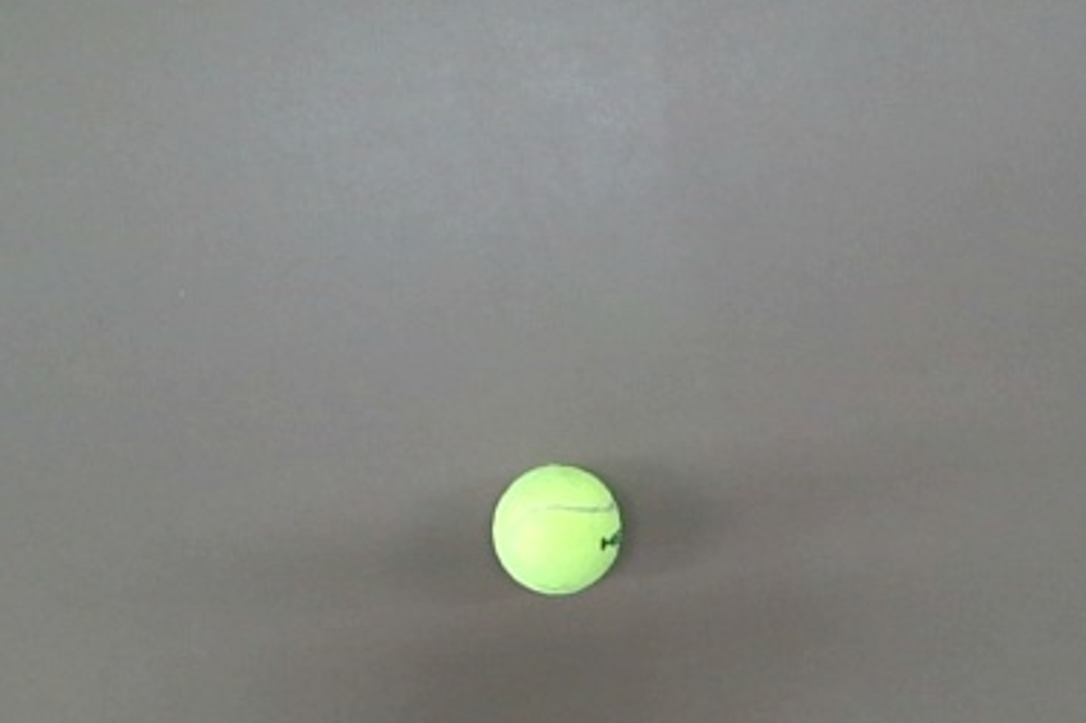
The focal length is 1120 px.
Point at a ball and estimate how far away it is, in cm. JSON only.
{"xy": [554, 517], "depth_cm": 55.3}
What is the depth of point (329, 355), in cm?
59.8
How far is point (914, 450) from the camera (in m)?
0.61
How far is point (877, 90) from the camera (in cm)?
58.8
